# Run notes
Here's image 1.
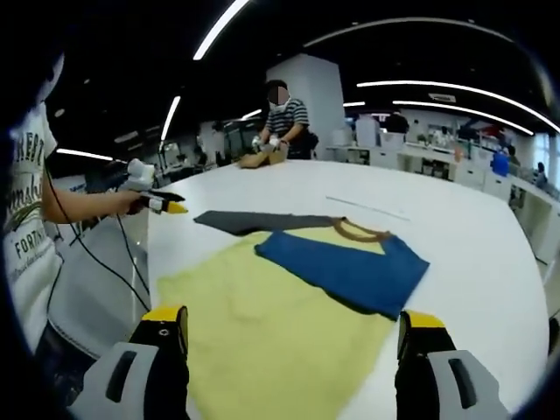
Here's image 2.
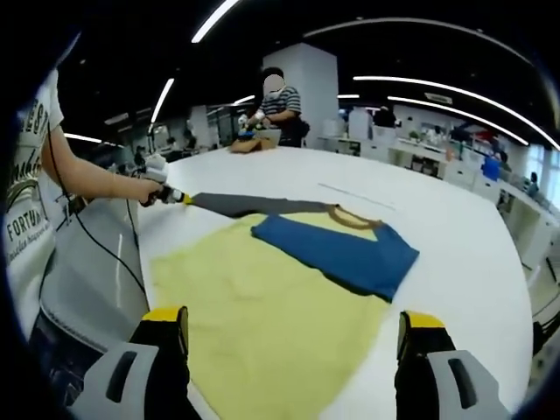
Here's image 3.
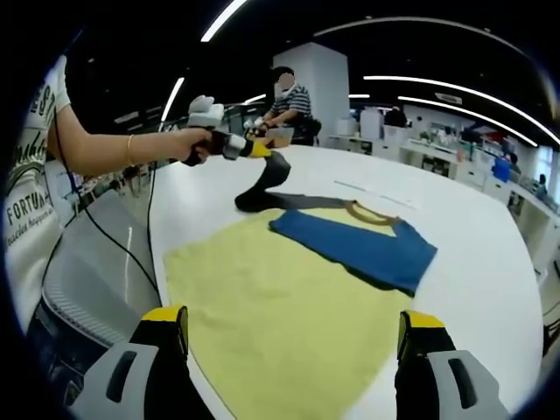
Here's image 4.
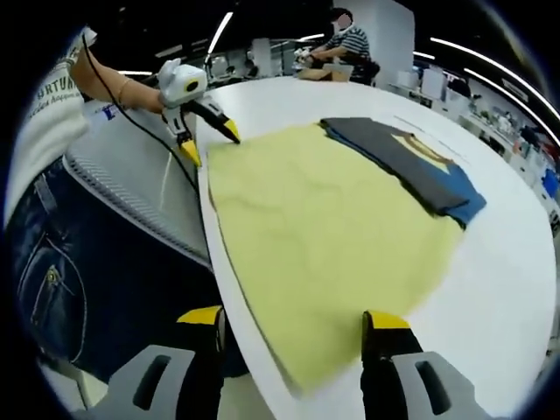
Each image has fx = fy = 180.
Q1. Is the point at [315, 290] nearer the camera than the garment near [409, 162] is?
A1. Yes

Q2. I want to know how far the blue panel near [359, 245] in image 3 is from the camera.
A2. 0.30 metres

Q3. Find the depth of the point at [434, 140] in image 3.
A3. 3.67 metres

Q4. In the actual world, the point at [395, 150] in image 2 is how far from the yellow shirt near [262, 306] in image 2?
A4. 2.64 metres

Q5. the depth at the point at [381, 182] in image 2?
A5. 0.64 metres

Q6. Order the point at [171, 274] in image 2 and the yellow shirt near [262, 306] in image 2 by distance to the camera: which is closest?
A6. The yellow shirt near [262, 306] in image 2

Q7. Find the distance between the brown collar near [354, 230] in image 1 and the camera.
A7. 0.39 metres

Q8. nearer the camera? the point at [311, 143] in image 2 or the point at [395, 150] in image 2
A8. The point at [395, 150] in image 2

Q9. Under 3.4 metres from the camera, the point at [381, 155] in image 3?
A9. Yes

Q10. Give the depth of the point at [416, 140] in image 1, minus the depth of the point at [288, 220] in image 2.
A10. 3.55 metres

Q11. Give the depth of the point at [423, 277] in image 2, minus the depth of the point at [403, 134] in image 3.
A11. -1.64 metres

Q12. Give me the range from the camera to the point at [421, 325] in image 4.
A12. 0.10 metres

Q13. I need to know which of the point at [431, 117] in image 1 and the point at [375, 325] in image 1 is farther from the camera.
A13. The point at [431, 117] in image 1

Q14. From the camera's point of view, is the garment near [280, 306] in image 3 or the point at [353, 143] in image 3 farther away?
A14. The point at [353, 143] in image 3

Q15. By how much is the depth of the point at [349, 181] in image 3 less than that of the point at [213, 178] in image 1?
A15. 0.67 metres

